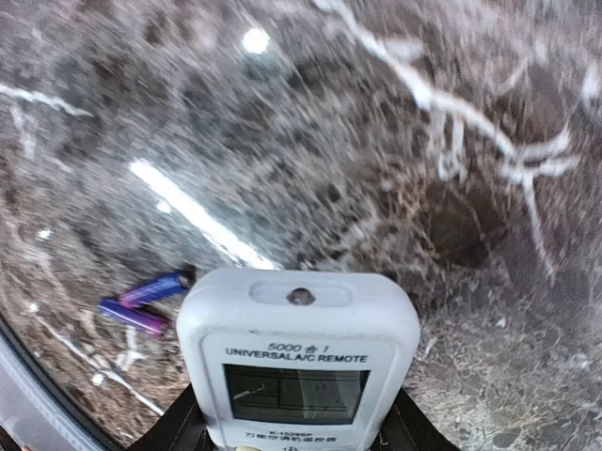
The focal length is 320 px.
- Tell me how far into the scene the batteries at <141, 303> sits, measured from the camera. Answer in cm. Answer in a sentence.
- The estimated depth of the batteries at <141, 303> from the camera is 14.2 cm.
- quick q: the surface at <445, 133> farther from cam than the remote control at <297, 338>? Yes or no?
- yes
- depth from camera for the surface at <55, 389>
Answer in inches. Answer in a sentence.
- In this image, the depth of the surface at <55, 389> is roughly 8.9 in.
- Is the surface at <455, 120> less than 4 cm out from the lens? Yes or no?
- no
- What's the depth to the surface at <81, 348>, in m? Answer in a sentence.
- The depth of the surface at <81, 348> is 0.186 m.
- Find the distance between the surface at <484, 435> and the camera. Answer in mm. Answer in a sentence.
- In this image, the depth of the surface at <484, 435> is roughly 121 mm.
